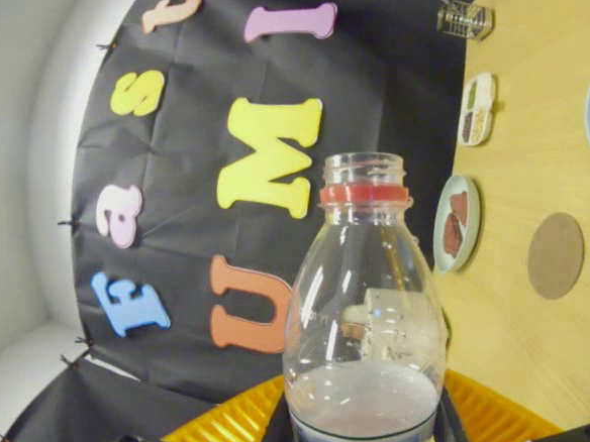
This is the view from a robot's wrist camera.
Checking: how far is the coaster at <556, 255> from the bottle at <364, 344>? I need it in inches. Approximately 11.8 in.
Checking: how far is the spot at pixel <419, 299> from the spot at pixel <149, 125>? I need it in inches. Approximately 45.7 in.
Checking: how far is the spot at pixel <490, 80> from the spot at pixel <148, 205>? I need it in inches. Approximately 41.3 in.
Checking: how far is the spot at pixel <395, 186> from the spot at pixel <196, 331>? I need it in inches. Approximately 43.1 in.
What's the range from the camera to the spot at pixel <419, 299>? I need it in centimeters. Approximately 9.7 cm.
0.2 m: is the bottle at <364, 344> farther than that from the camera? No.
